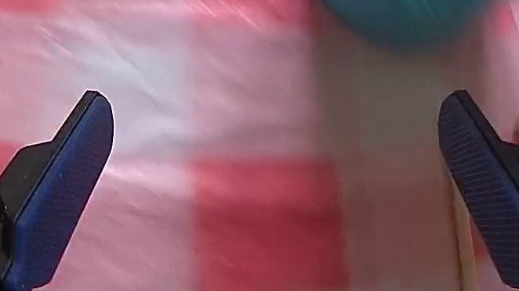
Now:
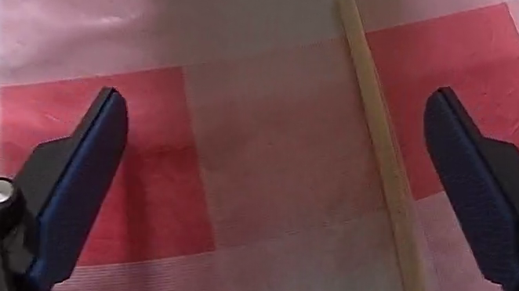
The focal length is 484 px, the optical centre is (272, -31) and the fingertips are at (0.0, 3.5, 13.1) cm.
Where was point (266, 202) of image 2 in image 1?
[382, 260]
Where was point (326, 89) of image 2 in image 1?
[429, 183]
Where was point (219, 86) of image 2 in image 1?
[359, 174]
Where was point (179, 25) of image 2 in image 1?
[332, 124]
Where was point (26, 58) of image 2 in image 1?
[212, 135]
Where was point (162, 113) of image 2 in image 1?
[318, 190]
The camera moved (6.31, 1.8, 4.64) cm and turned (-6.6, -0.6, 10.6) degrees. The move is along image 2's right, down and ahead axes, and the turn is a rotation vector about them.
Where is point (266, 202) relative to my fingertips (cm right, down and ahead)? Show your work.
Match in image 1: (382, 260)
Lens distortion: too large to triangulate
Estimated depth ≈ 11.9 cm
Right of the camera ≈ -0.2 cm
Down from the camera ≈ 6.3 cm
From the fingertips = (right, down, depth) − fingertips = (-0.2, 6.3, 11.9) − (0.0, 3.5, 13.1) = (-0.2, 2.8, -1.2) cm
Between the fingers? no
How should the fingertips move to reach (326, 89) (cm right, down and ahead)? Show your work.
Match in image 1: (429, 183)
Lens distortion: too large to triangulate
Estimated depth ≈ 13.7 cm
Right of the camera = (x − centre x) × depth / focal length = (326 − 272) × 13.7 / 484 = 1.5 cm
Down from the camera = (y − centre y) × depth / focal length = (89 − (-31)) × 13.7 / 484 = 3.4 cm
From the fingertips = (right, down, depth) − fingertips = (1.5, 3.4, 13.7) − (0.0, 3.5, 13.1) = (1.5, -0.1, 0.6) cm
Between the fingers? maybe
